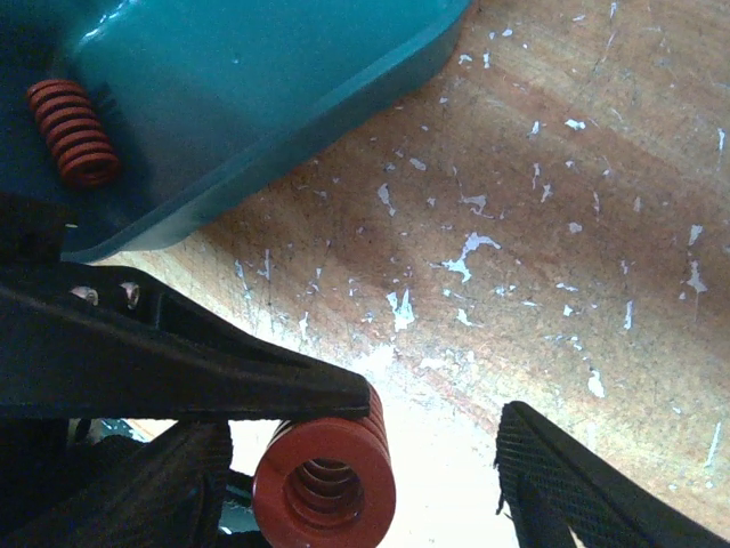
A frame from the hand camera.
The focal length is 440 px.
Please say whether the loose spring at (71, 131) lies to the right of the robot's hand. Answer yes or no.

No.

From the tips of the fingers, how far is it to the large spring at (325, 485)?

0.02 meters.

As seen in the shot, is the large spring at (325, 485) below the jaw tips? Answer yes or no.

Yes.

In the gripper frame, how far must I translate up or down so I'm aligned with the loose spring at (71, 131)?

Up by 0.03 meters.

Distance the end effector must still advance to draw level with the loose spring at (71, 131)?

0.16 meters.

